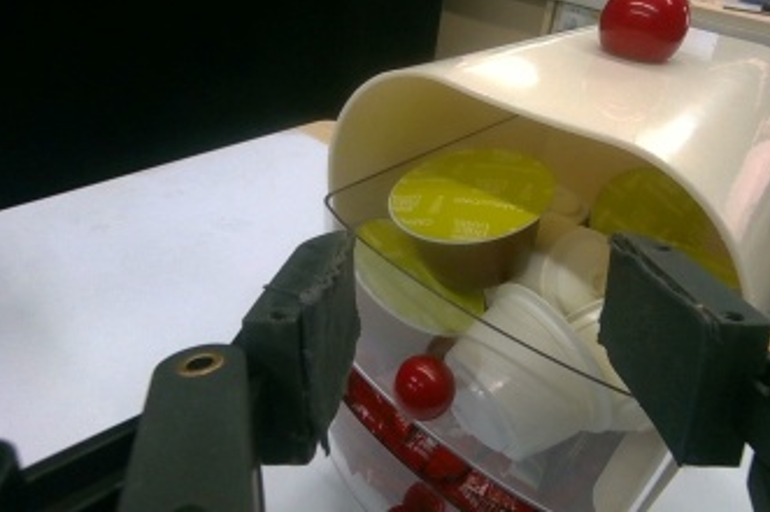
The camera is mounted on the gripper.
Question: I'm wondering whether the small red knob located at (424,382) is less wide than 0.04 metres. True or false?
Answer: True

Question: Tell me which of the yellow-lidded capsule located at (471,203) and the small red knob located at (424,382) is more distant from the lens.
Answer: The yellow-lidded capsule

